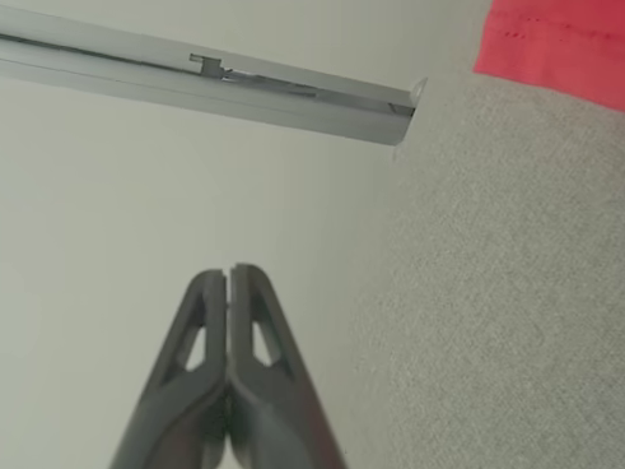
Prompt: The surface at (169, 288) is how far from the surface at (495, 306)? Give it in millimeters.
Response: My estimate is 620 mm.

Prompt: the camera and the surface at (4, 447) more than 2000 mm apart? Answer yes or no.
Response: no

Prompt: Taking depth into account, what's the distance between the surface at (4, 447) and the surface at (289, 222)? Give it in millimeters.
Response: Roughly 612 mm.

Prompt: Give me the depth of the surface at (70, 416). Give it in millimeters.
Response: 947 mm or so.

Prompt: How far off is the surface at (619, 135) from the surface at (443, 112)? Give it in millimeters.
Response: It's about 156 mm.

